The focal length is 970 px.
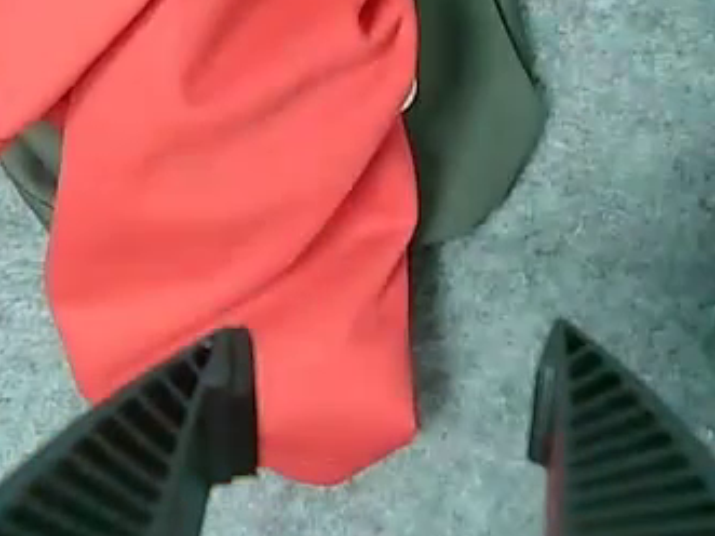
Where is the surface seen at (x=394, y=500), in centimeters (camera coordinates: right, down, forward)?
(1.0, 6.6, 28.7)

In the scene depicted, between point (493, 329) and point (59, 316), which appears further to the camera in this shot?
point (493, 329)

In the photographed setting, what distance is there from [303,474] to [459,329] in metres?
0.062

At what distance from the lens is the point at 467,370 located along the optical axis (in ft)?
0.956

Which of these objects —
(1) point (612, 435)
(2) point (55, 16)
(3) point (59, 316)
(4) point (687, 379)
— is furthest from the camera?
(4) point (687, 379)

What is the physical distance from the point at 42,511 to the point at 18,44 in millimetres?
142

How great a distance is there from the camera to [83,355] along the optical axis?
247 mm

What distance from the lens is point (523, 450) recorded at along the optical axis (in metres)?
0.287

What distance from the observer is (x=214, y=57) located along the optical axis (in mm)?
212

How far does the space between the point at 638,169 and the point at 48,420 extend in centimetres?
19.4

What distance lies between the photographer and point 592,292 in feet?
0.963

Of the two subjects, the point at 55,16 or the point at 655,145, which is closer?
the point at 55,16

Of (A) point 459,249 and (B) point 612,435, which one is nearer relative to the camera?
(B) point 612,435

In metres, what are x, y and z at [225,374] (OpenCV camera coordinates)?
(-0.016, 0.013, 0.120)

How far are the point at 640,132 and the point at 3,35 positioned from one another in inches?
7.35

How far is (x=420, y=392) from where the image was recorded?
0.291 m

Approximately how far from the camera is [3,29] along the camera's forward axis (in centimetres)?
21.2

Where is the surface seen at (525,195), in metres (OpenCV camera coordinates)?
(0.051, -0.022, 0.298)

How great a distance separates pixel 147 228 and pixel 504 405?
0.394 ft

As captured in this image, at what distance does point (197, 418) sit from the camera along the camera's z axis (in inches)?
4.45

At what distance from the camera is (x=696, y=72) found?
30.0 centimetres

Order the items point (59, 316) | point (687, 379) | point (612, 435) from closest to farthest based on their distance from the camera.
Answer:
point (612, 435) → point (59, 316) → point (687, 379)

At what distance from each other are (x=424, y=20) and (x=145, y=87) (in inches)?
3.72
